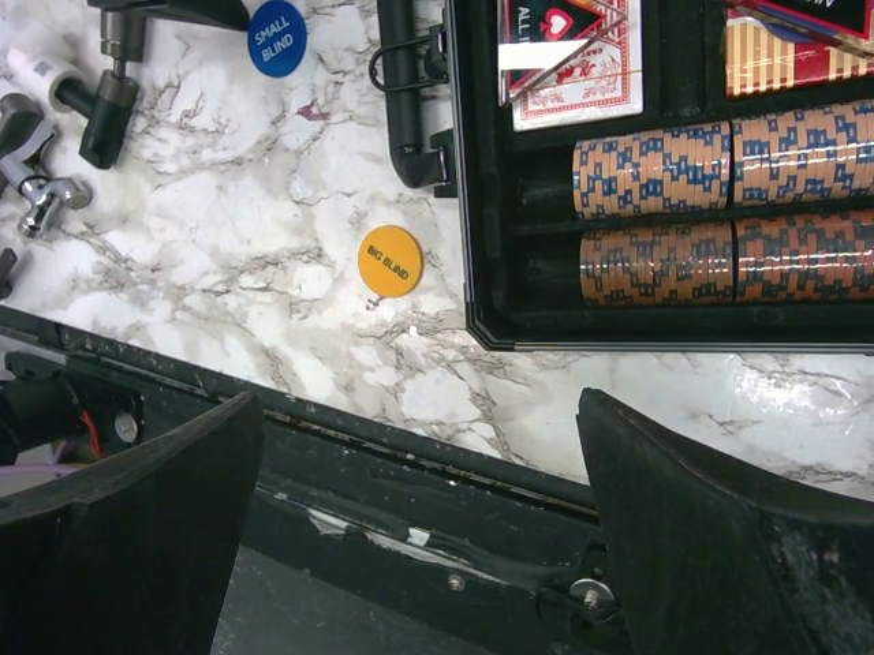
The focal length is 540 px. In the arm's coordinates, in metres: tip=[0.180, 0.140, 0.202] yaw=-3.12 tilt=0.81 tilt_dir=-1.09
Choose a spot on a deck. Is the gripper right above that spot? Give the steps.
Deck: at (574, 70)
Where the gripper would land: (550, 324)
Error right in the picture ≈ 0.009 m
Error up in the picture ≈ 0.129 m
Picture right, in the arm's axes = (cos(yaw), sin(yaw)) = (cos(-3.12), sin(-3.12)) = (-1.000, -0.022)
Picture up, in the arm's axes = (-sin(yaw), cos(yaw)) = (0.022, -1.000)
Move = error right × picture right + error up × picture up = 0.009 × (-1.000, -0.022) + 0.129 × (0.022, -1.000) = (-0.006, -0.129) m
Goal = tip + move = (0.180, 0.140) + (-0.006, -0.129) = (0.174, 0.011) m
Distance to move = √((-0.006)² + (-0.129)²) = 0.129 m
Lined up (within 0.02 m)? 0.129 ≥ 0.02, so no
